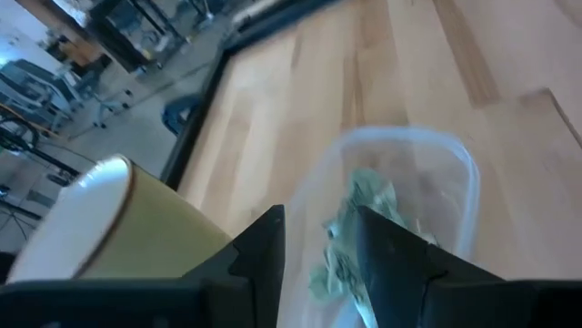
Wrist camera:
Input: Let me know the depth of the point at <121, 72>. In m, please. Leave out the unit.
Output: 4.141
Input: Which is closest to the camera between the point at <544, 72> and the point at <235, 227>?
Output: point at <544, 72>
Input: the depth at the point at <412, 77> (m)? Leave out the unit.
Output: 0.257
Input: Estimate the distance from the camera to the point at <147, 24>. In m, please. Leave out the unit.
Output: 3.592
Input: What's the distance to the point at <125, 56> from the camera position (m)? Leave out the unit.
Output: 3.553
